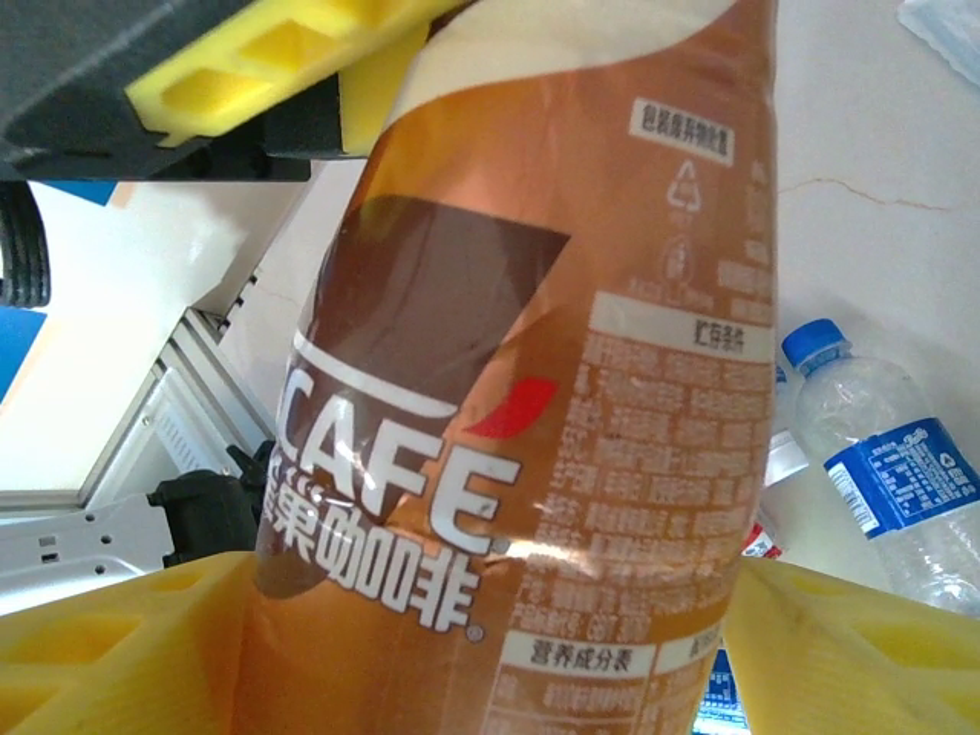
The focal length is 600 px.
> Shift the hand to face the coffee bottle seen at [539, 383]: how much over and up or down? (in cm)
You'd go 0.4 centimetres right and 4.6 centimetres up.
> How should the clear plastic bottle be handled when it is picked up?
It should be grasped gently around its body, as its thin plastic may deform under excessive pressure.
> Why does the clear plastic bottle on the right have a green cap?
The cap of the clear plastic bottle is blue, not green.
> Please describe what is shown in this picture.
Yellow gripper fingers surround a brown-orange labelled coffee bottle above a pale surface, with a clear plastic bottle lying to the right and metal and black equipment to the left.
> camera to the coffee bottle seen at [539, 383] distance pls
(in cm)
About 5.4 centimetres from the camera.
